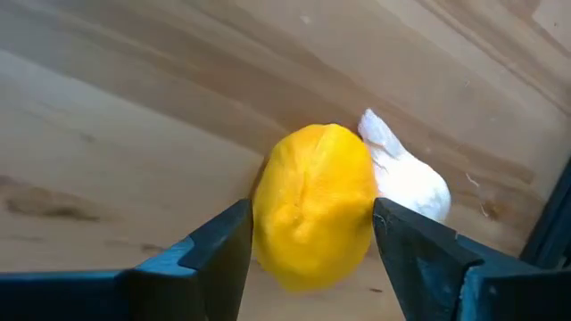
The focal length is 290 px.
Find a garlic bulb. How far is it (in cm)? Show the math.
Pixel: (406, 174)
Opposite edges: (364, 141), (444, 218)
Span in pixels = √((444 - 364)² + (218 - 141)²) = 111 px
Actual span ≈ 4.9 cm
Depth = focal length · actual span / span in pixels = 290 · 4.9 / 111 = 12.8 cm
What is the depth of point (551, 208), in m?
0.20
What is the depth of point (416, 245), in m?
0.08
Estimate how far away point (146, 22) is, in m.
0.11
